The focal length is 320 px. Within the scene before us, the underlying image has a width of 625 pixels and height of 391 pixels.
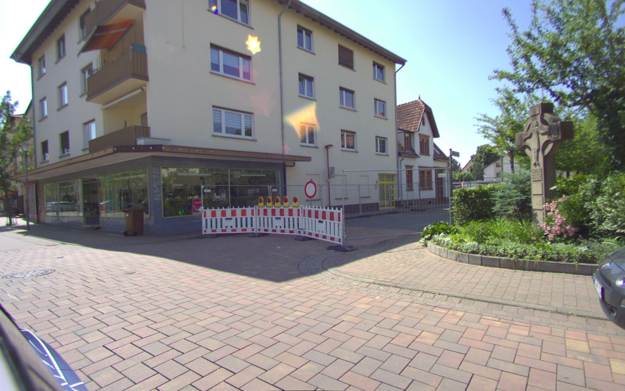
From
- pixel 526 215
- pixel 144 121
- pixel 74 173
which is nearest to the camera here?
pixel 526 215

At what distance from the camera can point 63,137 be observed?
2000cm

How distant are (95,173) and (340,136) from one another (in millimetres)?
14369

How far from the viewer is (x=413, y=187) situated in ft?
94.5

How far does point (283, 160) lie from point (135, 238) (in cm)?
731

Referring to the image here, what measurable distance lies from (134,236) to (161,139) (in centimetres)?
378

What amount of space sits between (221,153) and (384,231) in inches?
288

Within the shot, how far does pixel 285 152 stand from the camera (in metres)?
18.2

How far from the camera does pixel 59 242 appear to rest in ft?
40.5

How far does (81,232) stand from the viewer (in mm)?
15980

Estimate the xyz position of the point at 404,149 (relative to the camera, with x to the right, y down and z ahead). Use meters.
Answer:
(8.38, -3.81, 28.09)

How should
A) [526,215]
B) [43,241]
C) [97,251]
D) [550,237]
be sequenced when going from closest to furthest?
[550,237], [526,215], [97,251], [43,241]

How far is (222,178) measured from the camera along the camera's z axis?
20458 mm

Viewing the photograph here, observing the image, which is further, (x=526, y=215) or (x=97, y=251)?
(x=97, y=251)

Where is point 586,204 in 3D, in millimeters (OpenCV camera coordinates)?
(5267, 182, 6139)

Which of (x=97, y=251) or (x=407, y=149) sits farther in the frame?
(x=407, y=149)

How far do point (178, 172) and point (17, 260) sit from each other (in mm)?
7498

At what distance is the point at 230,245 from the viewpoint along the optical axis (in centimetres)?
967

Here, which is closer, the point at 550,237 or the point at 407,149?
the point at 550,237

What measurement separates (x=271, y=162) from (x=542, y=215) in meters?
12.7

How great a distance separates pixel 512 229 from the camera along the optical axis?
674 centimetres

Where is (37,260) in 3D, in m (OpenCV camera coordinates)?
(-7.07, 1.67, 8.48)

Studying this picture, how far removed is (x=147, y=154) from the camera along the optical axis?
1303 cm
